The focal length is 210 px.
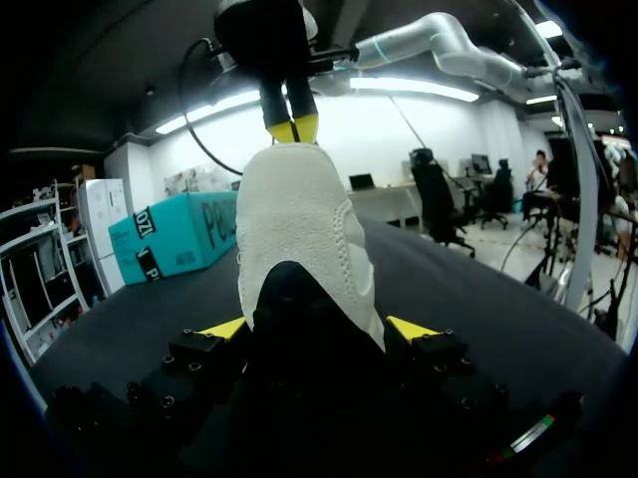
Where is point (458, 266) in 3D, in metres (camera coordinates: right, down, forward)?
(0.154, 0.025, 0.197)

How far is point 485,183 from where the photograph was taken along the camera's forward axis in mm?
2666

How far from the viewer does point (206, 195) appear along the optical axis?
42.8 cm

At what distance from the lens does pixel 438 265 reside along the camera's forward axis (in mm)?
213

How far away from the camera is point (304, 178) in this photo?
80 millimetres

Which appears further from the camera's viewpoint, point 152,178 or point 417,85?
point 152,178

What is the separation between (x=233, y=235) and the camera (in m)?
0.564

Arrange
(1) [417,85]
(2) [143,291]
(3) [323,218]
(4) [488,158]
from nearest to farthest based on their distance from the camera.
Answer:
1. (3) [323,218]
2. (2) [143,291]
3. (1) [417,85]
4. (4) [488,158]

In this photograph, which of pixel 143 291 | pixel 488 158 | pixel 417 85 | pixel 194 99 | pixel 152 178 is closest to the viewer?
pixel 143 291

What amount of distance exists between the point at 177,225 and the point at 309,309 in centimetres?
38.7

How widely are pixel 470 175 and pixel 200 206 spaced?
4382mm

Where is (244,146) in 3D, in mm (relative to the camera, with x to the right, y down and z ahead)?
(-1150, -1500, 2853)

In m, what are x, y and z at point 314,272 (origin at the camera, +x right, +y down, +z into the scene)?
(-0.002, 0.010, 0.078)

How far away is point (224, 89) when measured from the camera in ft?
0.461

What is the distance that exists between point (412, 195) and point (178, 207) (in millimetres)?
3295

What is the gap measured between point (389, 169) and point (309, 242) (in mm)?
3479

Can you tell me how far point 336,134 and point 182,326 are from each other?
3330 millimetres

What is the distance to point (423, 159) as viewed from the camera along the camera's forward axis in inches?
66.54

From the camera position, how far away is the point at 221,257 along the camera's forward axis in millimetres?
453

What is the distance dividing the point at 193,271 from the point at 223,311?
230 mm

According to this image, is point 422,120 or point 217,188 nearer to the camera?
point 217,188

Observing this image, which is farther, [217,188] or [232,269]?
[217,188]

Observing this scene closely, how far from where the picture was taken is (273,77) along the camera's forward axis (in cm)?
13.5
